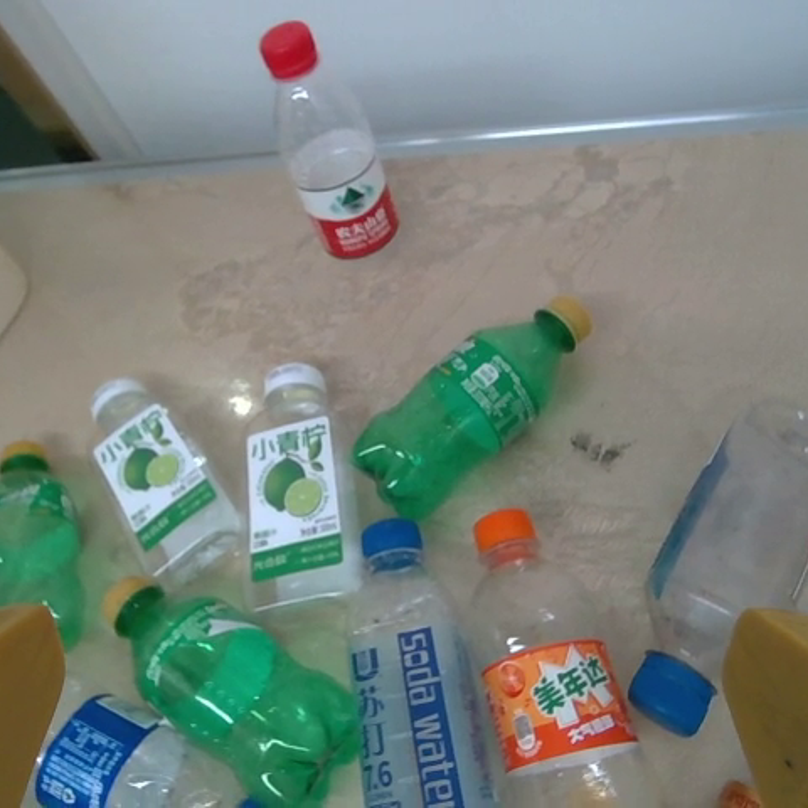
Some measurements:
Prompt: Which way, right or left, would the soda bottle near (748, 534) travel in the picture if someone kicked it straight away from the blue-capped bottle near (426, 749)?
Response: Right

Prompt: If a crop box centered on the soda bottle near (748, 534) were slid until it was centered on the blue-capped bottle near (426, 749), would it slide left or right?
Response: Left

